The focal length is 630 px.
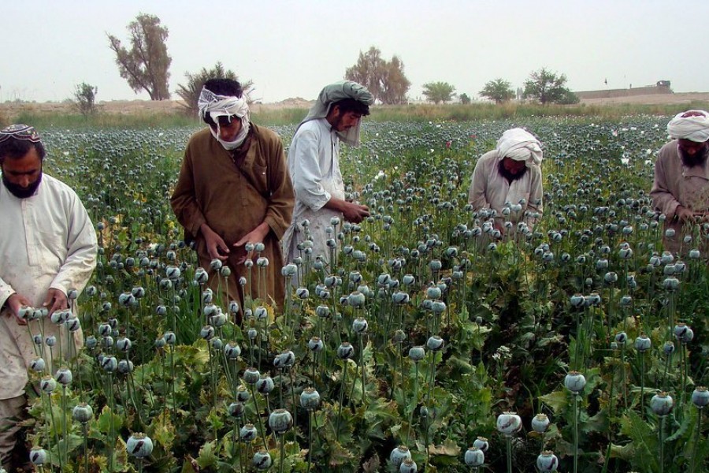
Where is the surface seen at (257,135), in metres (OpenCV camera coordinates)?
(-0.58, -0.60, 3.79)

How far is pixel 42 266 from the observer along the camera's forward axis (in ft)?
9.66

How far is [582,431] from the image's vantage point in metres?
2.45

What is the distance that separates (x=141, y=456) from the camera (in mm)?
1582

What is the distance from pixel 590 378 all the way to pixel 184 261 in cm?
261

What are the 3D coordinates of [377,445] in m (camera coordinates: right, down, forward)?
(0.09, 0.79, 2.38)

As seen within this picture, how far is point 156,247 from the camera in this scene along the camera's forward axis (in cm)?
413

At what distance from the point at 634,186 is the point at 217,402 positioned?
18.9 feet

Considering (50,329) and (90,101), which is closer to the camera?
(50,329)

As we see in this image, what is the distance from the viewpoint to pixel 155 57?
4656cm

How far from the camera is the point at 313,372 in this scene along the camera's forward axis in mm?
2240

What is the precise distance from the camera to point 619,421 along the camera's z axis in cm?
230

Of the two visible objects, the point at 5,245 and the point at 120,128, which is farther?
the point at 120,128

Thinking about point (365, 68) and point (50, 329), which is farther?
point (365, 68)

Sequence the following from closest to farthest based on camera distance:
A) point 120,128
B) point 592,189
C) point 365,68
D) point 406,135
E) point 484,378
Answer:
point 484,378
point 592,189
point 406,135
point 120,128
point 365,68

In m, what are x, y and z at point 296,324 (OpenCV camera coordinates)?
(-0.28, 0.43, 3.08)

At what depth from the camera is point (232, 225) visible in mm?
3803

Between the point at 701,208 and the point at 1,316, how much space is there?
4.28 meters

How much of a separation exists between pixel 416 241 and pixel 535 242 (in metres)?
0.92

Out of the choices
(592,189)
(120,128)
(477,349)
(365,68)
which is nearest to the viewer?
(477,349)

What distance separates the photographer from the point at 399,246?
4.76 meters

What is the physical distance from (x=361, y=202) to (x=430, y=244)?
181 inches

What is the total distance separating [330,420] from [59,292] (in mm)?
1500
